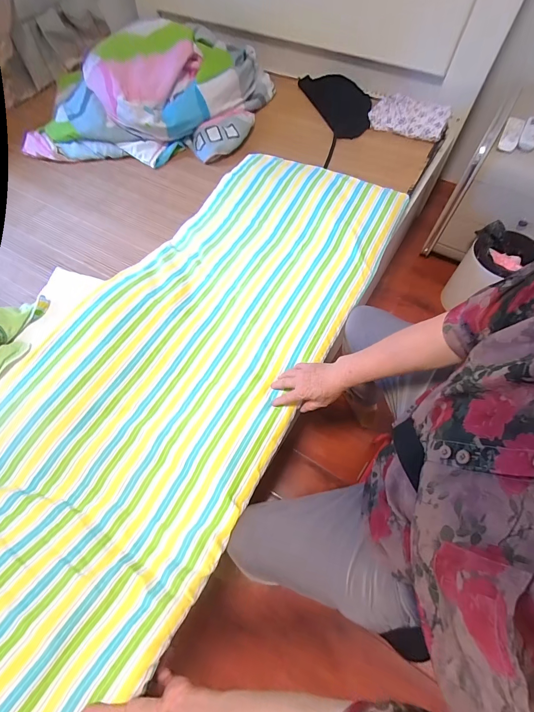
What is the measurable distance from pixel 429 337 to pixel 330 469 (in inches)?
26.07

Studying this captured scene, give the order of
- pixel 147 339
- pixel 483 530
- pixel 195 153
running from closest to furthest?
pixel 483 530 < pixel 147 339 < pixel 195 153

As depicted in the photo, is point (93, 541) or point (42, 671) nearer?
point (42, 671)

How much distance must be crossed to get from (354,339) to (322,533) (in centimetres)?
38.1

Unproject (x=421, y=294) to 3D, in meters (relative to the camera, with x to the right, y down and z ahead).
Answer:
(0.654, -0.259, 1.314)

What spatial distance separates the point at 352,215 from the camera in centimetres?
83.0

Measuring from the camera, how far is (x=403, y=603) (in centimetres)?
38.4

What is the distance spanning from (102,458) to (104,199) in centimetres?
82.0

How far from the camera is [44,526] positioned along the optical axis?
49.1 centimetres

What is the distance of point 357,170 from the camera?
3.302ft

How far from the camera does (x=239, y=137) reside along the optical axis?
3.381ft

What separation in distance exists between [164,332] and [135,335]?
0.196 ft

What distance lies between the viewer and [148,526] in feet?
1.68

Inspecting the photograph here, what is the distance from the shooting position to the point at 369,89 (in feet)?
3.81

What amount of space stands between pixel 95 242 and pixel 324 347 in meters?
0.72

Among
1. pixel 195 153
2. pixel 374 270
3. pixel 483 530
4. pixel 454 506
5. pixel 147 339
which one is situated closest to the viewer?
pixel 483 530

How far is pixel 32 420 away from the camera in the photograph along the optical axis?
1.911 ft

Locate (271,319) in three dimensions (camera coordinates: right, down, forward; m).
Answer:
(0.010, -0.082, 0.699)

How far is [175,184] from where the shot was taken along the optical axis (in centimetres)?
99.1

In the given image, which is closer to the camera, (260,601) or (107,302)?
(107,302)

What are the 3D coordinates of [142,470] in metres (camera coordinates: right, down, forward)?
(-0.226, 0.208, 0.564)

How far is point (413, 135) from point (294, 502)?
1181 mm

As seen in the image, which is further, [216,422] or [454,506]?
[216,422]
